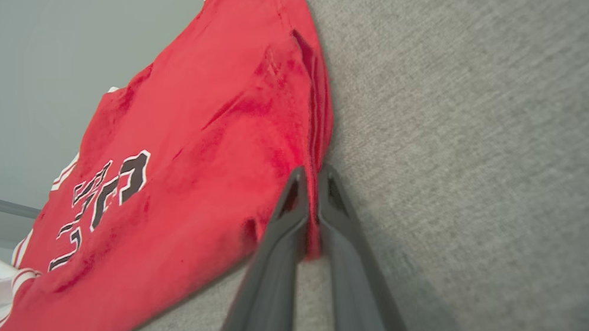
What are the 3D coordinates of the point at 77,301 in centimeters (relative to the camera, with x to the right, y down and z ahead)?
(-13.5, 8.4, 18.6)

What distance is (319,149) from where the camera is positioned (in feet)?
0.341

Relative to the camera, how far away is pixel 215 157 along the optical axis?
0.140 metres

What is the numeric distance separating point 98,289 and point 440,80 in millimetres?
205

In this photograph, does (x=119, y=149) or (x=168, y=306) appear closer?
(x=168, y=306)

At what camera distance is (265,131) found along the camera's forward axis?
12.5cm

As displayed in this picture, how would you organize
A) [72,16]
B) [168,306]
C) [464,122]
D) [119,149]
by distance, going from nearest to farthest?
[464,122] < [168,306] < [119,149] < [72,16]

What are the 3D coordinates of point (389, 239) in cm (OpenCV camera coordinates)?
(2.8, 2.1, 8.5)

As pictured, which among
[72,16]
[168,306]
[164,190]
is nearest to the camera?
[168,306]

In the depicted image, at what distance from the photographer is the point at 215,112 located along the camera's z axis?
15.4 centimetres

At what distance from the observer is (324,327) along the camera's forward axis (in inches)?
3.58

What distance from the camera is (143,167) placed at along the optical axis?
0.197 m

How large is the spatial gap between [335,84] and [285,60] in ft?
0.083

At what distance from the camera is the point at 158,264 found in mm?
135

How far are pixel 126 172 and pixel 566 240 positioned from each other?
24.1 cm

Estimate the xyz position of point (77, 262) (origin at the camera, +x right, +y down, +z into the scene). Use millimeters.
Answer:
(-143, 64, 197)

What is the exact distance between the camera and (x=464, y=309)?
0.229 ft

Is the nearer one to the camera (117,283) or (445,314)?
(445,314)

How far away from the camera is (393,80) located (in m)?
0.100

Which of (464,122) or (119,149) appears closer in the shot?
(464,122)

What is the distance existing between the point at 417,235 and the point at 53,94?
886mm

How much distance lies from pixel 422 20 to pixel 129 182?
0.658ft

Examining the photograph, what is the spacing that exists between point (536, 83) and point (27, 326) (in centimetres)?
32.4
